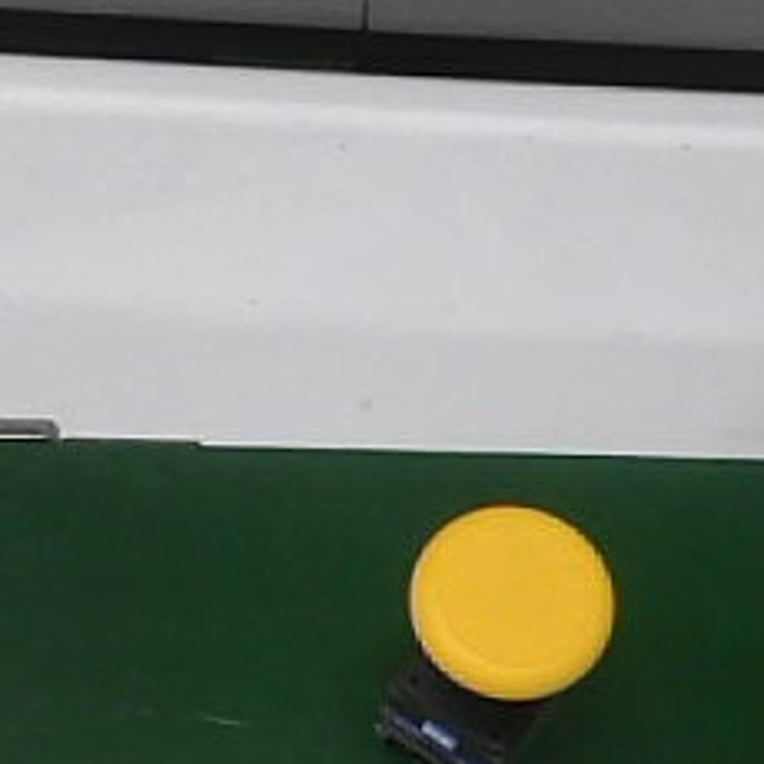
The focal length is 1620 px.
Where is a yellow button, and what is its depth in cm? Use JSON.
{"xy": [509, 586], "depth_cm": 30.7}
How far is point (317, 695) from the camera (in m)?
0.37
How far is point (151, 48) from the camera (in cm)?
50.5
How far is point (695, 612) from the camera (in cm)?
38.5
